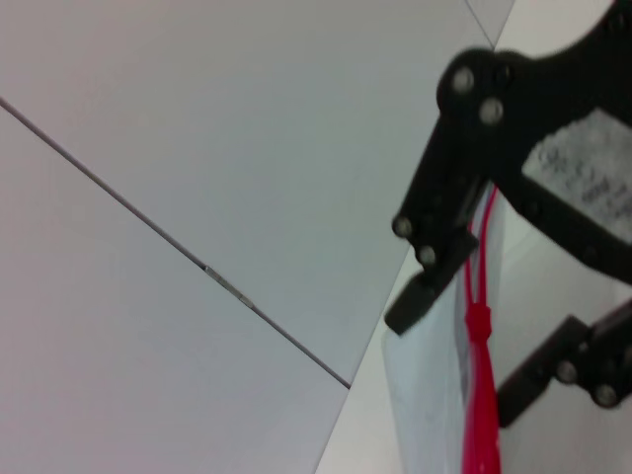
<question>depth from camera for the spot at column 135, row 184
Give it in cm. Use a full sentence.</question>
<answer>The spot at column 135, row 184 has a depth from the camera of 36.7 cm.</answer>
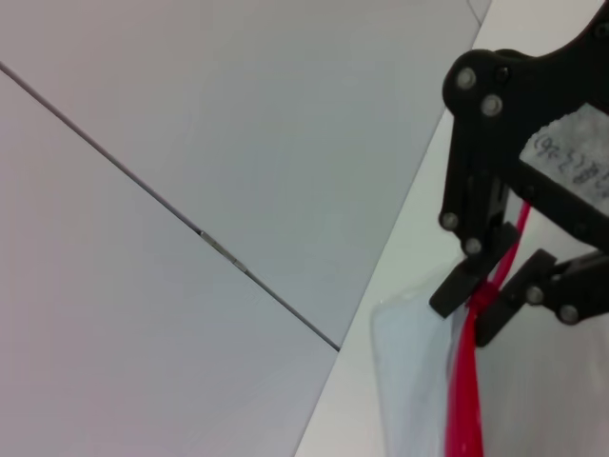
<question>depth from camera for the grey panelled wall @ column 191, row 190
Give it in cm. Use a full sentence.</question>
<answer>The grey panelled wall @ column 191, row 190 has a depth from the camera of 39.2 cm.</answer>
